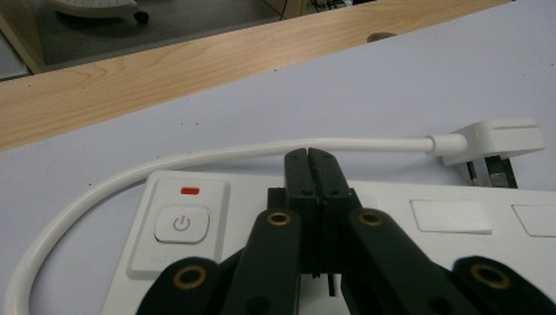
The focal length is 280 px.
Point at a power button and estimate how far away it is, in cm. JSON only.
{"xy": [182, 223], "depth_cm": 9.9}
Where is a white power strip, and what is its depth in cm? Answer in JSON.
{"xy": [493, 223], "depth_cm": 11.1}
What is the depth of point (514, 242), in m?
0.107
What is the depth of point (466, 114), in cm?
19.1
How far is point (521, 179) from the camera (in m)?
0.159
